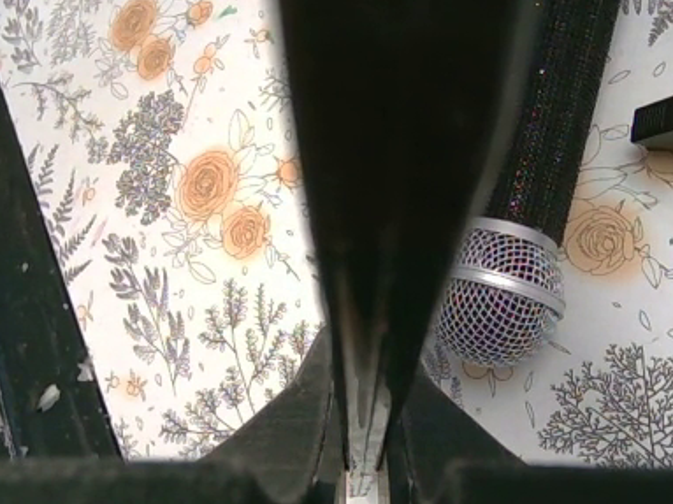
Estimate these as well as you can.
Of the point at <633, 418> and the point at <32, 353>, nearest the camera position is the point at <633, 418>.
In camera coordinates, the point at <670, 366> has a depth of 230 mm.
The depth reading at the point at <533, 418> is 250 mm.
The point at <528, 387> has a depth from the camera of 254 mm.
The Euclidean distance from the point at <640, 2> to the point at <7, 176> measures 401 mm.
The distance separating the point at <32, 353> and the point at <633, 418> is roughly 328 mm.
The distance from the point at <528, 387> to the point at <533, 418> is 12 mm.
